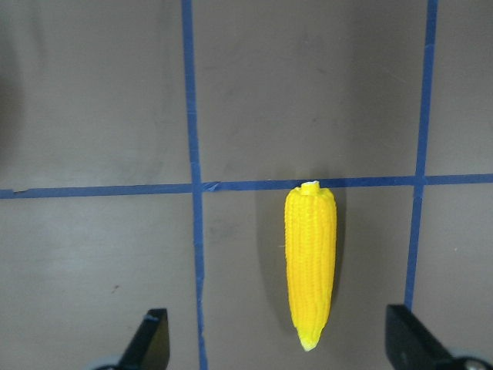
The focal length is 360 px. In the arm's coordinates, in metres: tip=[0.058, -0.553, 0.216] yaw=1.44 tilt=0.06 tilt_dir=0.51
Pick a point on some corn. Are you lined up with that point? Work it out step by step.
Corn: pixel (310, 215)
Where the gripper would land: (253, 209)
Error right in the picture ≈ 0.052 m
Error up in the picture ≈ 0.003 m
Picture right, in the arm's axes = (cos(yaw), sin(yaw)) = (cos(1.44), sin(1.44)) = (0.130, 0.991)
Picture up, in the arm's axes = (-sin(yaw), cos(yaw)) = (-0.991, 0.130)
Move = error right × picture right + error up × picture up = 0.052 × (0.130, 0.991) + 0.003 × (-0.991, 0.130) = (0.004, 0.052) m
New position = tip + move = (0.058, -0.553) + (0.004, 0.052) = (0.062, -0.501) m
Distance to move = √(0.004² + 0.052²) = 0.052 m
Lined up (within 0.02 m)? 0.052 ≥ 0.02, so no
